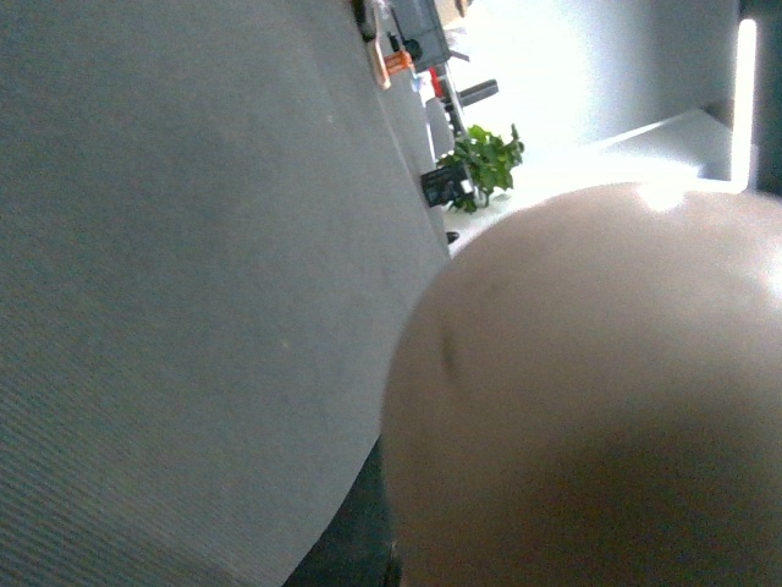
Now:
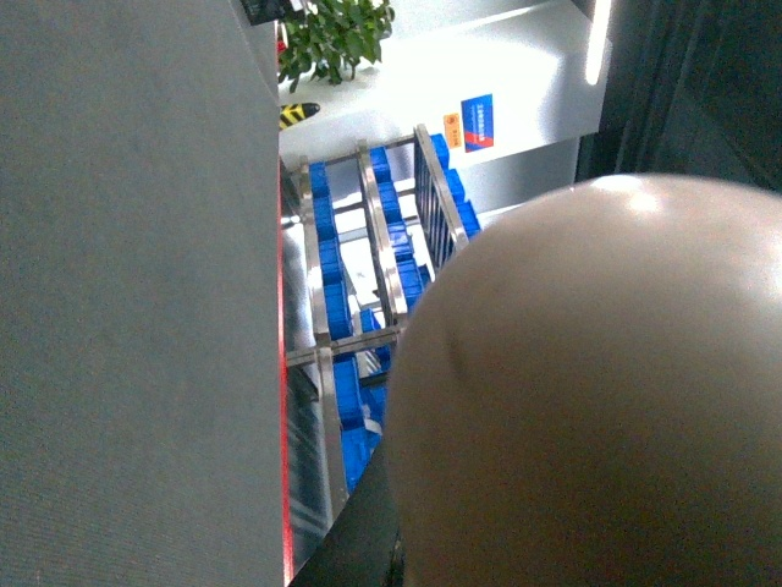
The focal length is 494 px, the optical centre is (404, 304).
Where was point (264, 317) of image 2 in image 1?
hidden
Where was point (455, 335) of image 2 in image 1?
on the gripper
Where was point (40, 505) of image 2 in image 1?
out of view
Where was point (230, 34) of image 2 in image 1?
[422, 229]
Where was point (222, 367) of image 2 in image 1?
hidden
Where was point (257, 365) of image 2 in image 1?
hidden
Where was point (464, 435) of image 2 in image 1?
on the gripper
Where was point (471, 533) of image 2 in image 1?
on the gripper
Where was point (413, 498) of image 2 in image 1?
on the gripper
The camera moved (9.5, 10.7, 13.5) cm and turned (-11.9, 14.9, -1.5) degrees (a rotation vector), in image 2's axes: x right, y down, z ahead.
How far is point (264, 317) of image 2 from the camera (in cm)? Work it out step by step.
Match in image 1: hidden, so can't triangulate
Depth ≈ 74.5 cm
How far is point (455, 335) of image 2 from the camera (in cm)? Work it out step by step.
Match in image 1: it moves with the camera, so can't triangulate
Depth ≈ 6.9 cm
